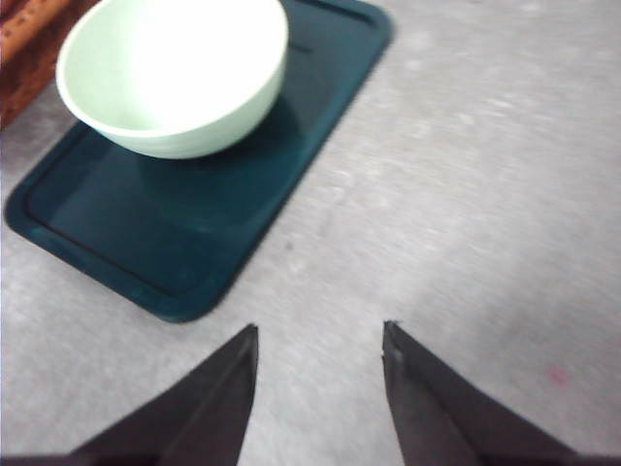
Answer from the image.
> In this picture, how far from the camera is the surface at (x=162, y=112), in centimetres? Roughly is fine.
30 cm, roughly.
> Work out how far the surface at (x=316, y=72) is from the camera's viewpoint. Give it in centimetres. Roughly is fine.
The surface at (x=316, y=72) sits about 32 cm away.
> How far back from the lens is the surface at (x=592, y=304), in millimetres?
Looks like 236 mm.
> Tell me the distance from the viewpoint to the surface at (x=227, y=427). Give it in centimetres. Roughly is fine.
The camera is 9 cm from the surface at (x=227, y=427).
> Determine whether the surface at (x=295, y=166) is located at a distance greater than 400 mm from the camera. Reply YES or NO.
NO.
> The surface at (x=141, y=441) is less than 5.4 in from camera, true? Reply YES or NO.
YES.
